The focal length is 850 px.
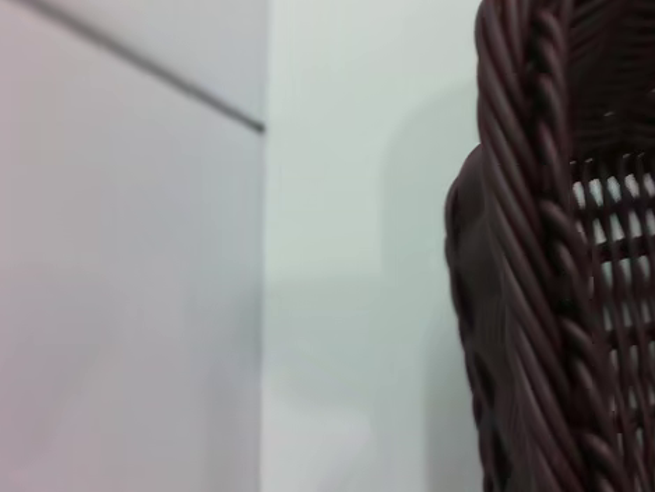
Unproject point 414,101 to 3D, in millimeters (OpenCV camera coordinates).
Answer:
(36, -60, 352)

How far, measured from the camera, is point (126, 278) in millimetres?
261

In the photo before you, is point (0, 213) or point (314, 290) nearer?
point (0, 213)

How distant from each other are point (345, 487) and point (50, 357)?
0.148 meters

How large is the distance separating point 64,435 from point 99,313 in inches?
1.39

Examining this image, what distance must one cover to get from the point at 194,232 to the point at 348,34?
0.118 metres

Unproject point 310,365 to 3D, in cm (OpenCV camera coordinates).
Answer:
(-0.7, 4.8, 34.3)

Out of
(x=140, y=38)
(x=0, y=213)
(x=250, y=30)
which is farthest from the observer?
(x=250, y=30)

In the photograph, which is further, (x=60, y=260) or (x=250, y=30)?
(x=250, y=30)

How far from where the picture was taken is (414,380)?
33.5 cm

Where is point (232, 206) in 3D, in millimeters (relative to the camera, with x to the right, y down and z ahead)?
(-36, -15, 328)

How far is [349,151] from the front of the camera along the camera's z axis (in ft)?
1.159

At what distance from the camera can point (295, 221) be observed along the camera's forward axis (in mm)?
352

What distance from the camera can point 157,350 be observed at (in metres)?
0.275

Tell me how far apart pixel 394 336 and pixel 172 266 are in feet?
0.326

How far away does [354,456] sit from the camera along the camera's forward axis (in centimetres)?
33.5

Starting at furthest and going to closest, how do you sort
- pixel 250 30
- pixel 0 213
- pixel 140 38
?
pixel 250 30, pixel 140 38, pixel 0 213

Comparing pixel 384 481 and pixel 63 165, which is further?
pixel 384 481

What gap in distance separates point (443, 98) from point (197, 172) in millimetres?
111

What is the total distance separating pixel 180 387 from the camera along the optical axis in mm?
288

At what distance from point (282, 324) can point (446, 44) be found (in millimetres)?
135

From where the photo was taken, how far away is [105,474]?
247 mm

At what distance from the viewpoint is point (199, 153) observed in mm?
304
